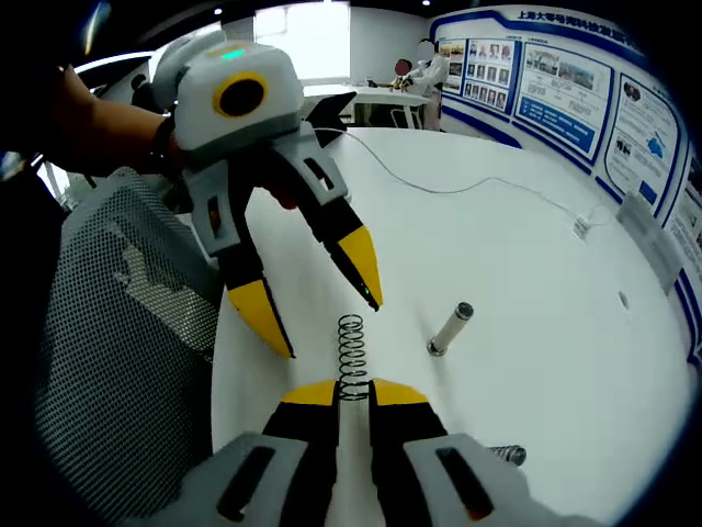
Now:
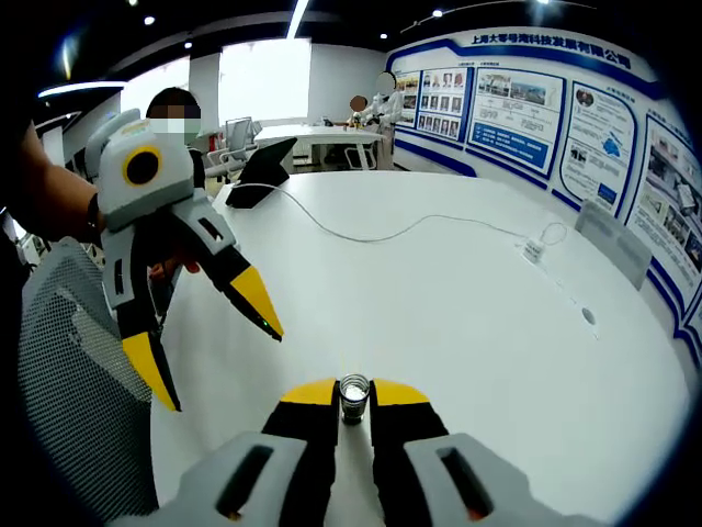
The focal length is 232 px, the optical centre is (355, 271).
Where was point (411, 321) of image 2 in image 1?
[487, 267]
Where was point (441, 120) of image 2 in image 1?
[488, 90]
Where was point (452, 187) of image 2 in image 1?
[508, 155]
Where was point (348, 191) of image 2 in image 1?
[410, 146]
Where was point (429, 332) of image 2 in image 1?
[502, 279]
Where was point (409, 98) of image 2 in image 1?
[455, 65]
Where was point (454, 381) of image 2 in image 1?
[524, 326]
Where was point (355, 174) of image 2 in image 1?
[414, 131]
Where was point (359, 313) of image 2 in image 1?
[441, 254]
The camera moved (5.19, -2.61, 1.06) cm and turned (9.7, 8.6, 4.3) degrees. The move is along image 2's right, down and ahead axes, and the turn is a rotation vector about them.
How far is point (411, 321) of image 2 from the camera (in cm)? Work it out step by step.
Match in image 1: (487, 267)
Lens distortion: too large to triangulate
Depth by eye ~ 23.3 cm
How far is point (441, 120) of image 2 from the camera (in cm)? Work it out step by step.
Match in image 1: (488, 90)
Lens distortion: too large to triangulate
Depth by eye ~ 258.0 cm
